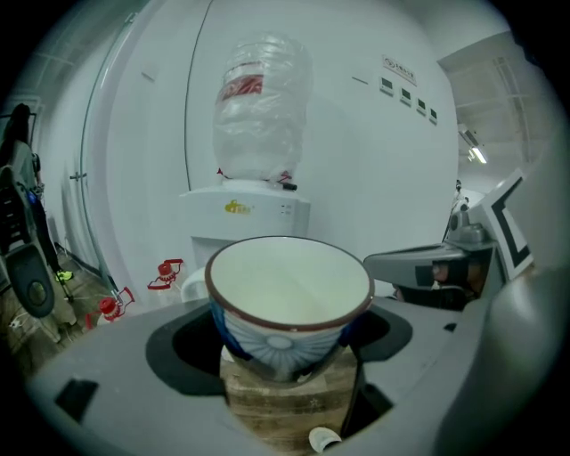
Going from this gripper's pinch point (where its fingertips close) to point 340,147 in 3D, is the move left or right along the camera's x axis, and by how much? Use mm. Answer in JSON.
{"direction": "right", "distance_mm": 218}

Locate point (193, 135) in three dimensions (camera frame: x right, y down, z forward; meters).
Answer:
(-0.352, -0.356, 0.399)

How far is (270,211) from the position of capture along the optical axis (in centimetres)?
25.6

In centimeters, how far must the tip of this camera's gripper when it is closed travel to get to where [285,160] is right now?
27.1

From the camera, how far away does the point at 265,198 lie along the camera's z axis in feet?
0.815

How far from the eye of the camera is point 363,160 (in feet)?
1.642

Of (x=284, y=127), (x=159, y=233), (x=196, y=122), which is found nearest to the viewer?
(x=284, y=127)

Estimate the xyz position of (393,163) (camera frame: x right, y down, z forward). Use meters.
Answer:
(0.519, -0.312, 0.508)

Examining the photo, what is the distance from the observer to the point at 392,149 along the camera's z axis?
486 mm

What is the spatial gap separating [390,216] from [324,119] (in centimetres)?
56.2

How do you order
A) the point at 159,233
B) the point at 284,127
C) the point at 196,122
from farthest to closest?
1. the point at 159,233
2. the point at 196,122
3. the point at 284,127

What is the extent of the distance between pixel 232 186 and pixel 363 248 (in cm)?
65.9

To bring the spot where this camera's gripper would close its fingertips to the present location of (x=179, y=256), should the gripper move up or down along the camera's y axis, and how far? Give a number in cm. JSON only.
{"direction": "down", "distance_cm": 8.1}

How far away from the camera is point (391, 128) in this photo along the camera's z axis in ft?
1.489

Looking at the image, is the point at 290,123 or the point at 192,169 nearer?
the point at 290,123

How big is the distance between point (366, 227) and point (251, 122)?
2.075ft

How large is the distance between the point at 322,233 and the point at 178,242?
66.1cm

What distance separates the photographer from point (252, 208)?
25.1 cm

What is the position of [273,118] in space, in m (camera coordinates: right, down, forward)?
(-0.024, -0.228, 0.235)

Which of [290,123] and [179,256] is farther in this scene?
[179,256]

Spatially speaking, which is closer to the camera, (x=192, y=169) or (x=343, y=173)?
(x=192, y=169)

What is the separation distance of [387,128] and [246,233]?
30.02 inches

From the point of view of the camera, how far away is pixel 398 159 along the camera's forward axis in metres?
0.504

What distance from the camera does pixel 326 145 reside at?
1.557 feet

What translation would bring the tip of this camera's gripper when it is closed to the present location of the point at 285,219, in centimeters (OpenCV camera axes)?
(-0.8, -7.0, 15.4)

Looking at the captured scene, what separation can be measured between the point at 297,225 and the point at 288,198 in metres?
0.059

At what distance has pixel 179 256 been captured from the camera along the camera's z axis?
54.1cm
